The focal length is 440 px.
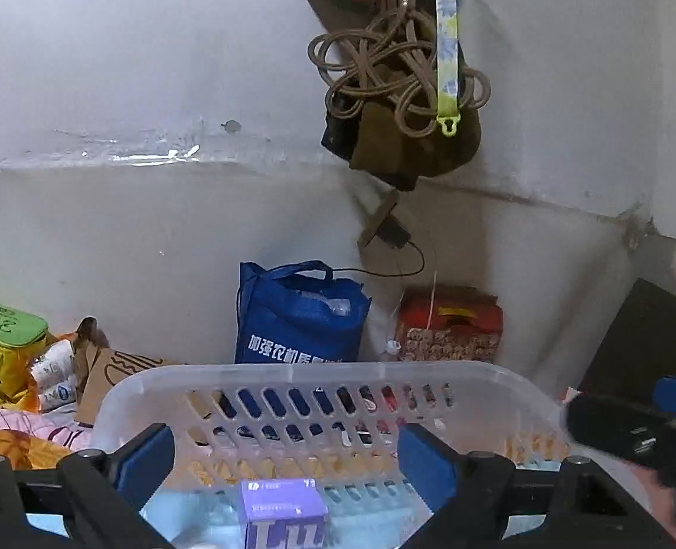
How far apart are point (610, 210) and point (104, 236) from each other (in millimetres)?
1290

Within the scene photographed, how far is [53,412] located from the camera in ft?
2.530

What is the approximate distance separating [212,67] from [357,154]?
1.221 feet

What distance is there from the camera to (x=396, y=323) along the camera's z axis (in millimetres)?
1028

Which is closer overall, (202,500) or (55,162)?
(202,500)

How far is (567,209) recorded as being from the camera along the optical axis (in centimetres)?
104.0

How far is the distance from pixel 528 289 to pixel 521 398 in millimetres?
870

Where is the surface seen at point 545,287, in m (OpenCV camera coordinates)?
(0.556, 0.020, 1.086)

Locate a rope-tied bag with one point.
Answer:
(404, 107)

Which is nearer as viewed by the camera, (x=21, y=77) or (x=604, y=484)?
(x=604, y=484)

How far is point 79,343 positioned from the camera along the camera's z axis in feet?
2.805

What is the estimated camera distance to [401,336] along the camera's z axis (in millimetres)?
1004

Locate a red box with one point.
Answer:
[451,325]

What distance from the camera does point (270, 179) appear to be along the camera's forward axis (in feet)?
2.918

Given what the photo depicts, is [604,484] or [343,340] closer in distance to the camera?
[604,484]

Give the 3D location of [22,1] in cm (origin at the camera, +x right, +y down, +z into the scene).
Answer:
(-66.5, -65.3, 65.2)

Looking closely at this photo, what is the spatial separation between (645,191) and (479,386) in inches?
46.23

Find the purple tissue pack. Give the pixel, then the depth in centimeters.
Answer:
(283,514), 24.3 centimeters

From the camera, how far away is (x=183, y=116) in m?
0.819

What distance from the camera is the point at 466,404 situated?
314 mm

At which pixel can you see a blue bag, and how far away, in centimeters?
(297,319), 82.2 centimeters

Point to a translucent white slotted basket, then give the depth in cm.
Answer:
(315,381), 27.4 cm
